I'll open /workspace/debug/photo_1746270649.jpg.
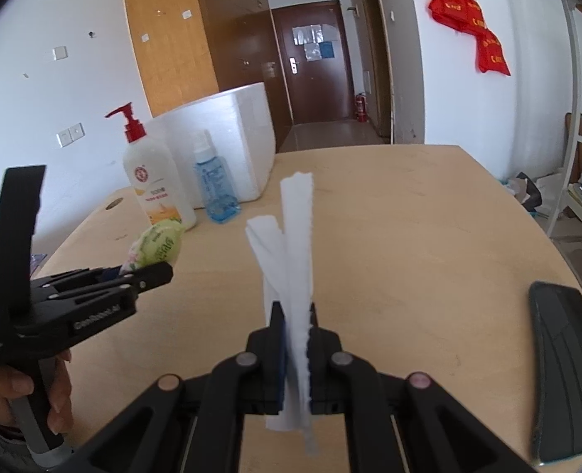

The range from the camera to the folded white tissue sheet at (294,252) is 10 centimetres.
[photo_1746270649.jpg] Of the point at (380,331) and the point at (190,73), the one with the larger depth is the point at (190,73).
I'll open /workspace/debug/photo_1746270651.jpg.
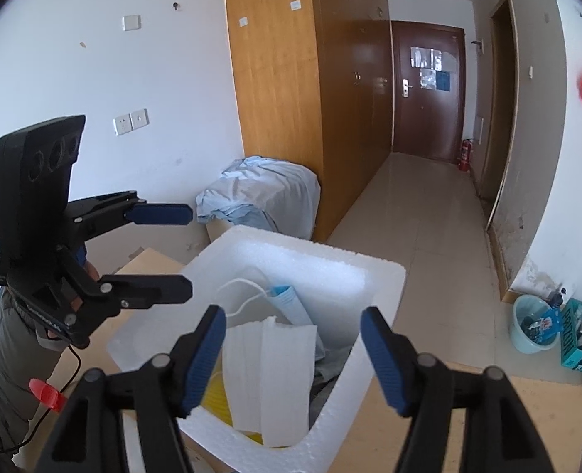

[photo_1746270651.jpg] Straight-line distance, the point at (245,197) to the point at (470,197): 230 centimetres.
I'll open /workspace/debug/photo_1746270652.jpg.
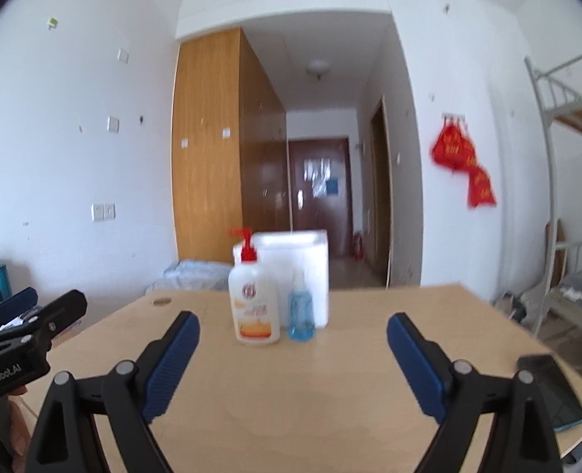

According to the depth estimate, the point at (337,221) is 422 centimetres from the camera.
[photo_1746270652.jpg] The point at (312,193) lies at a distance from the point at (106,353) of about 403 centimetres.
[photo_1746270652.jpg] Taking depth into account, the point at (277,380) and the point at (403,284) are 198 centimetres apart.
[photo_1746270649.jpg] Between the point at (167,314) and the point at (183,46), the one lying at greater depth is the point at (183,46).
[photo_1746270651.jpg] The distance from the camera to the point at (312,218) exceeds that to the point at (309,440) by 140 centimetres.
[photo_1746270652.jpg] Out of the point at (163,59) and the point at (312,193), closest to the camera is the point at (163,59).
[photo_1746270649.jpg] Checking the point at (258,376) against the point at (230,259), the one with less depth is the point at (258,376).
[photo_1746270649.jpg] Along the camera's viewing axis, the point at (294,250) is 10 centimetres out.
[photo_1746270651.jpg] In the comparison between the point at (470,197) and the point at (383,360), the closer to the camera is the point at (383,360).
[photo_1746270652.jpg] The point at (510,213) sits 144 centimetres from the camera.
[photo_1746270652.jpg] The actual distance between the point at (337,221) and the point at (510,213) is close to 293 centimetres.
